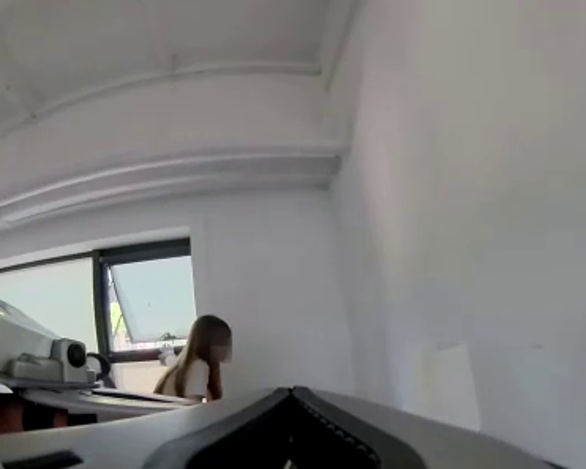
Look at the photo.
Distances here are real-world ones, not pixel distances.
the spot at (477,356) → the spot at (247,101) length: 2.15 m
closer to viewer the spot at (477,356) vs the spot at (92,239): the spot at (477,356)
measured depth of the spot at (450,307): 0.68 m
the spot at (92,239) ↔ the spot at (127,247) distance: 0.30 m
